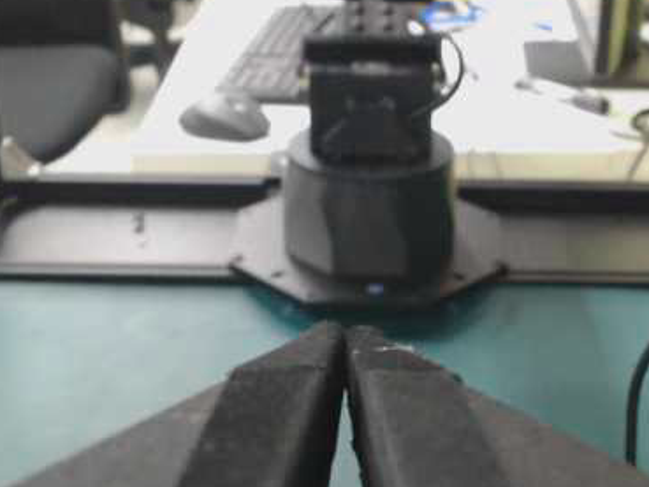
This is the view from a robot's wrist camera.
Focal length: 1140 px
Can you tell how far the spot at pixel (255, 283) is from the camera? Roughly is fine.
~817 millimeters
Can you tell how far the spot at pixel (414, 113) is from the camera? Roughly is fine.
~717 millimeters
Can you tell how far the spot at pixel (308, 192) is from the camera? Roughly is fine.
~762 millimeters
